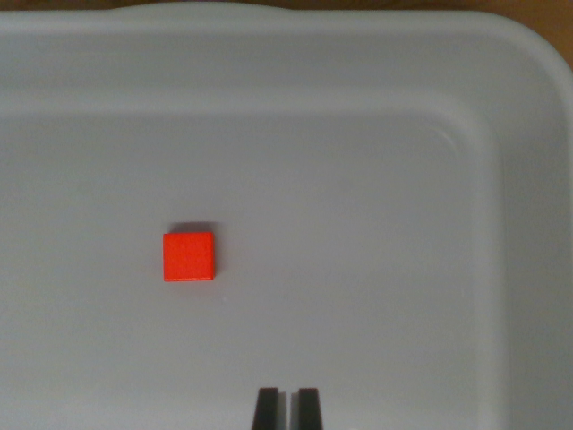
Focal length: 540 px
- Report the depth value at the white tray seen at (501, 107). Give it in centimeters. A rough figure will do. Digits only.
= 49
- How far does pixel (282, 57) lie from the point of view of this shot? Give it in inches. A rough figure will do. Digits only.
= 19
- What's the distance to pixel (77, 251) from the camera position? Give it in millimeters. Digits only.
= 514
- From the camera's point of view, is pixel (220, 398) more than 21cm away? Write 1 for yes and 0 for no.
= 1
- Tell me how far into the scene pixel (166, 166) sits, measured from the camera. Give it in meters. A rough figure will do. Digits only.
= 0.52
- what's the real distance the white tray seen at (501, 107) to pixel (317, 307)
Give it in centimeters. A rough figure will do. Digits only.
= 25
